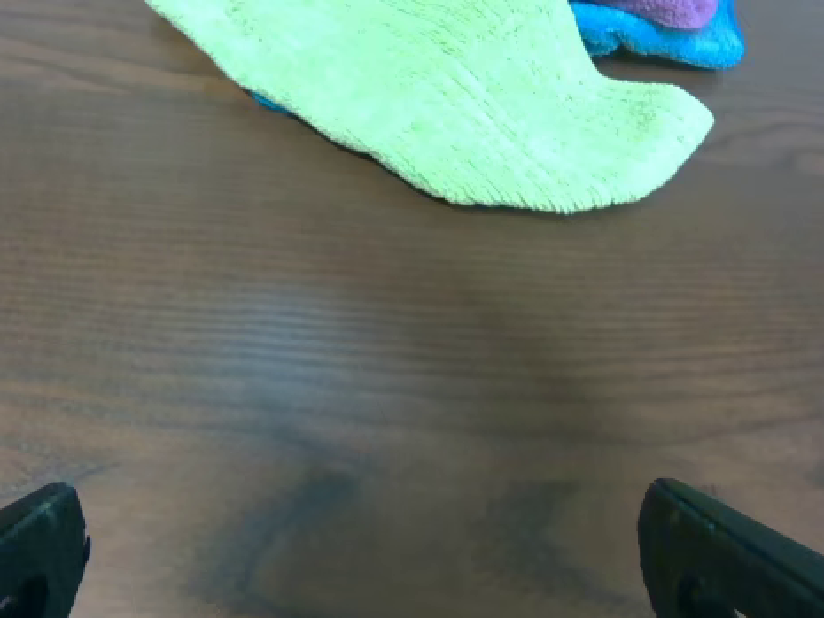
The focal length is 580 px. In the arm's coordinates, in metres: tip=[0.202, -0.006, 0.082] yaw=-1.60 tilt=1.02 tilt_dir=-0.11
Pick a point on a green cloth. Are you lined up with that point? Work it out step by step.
Green cloth: at (450, 85)
Spot straight below the gripper: (310, 604)
Error right in the picture ≈ 0.049 m
Error up in the picture ≈ 0.207 m
Picture right, in the arm's axes = (cos(yaw), sin(yaw)) = (cos(-1.60), sin(-1.60)) = (-0.029, -1.000)
Picture up, in the arm's axes = (-sin(yaw), cos(yaw)) = (1.000, -0.029)
Move = error right × picture right + error up × picture up = 0.049 × (-0.029, -1.000) + 0.207 × (1.000, -0.029) = (0.206, -0.055) m
Target = tip + move = (0.202, -0.006) + (0.206, -0.055) = (0.408, -0.061) m
Length of the move = √(0.206² + (-0.055)²) = 0.213 m
Lined up (within 0.02 m)? 0.213 ≥ 0.02, so no
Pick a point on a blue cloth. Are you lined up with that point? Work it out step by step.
Blue cloth: at (709, 46)
Spot straight below the gripper: (310, 604)
Error right in the picture ≈ 0.225 m
Error up in the picture ≈ 0.309 m
Picture right, in the arm's axes = (cos(yaw), sin(yaw)) = (cos(-1.60), sin(-1.60)) = (-0.029, -1.000)
Picture up, in the arm's axes = (-sin(yaw), cos(yaw)) = (1.000, -0.029)
Move = error right × picture right + error up × picture up = 0.225 × (-0.029, -1.000) + 0.309 × (1.000, -0.029) = (0.302, -0.234) m
Target = tip + move = (0.202, -0.006) + (0.302, -0.234) = (0.504, -0.240) m
Length of the move = √(0.302² + (-0.234)²) = 0.382 m
Lined up (within 0.02 m)? 0.382 ≥ 0.02, so no
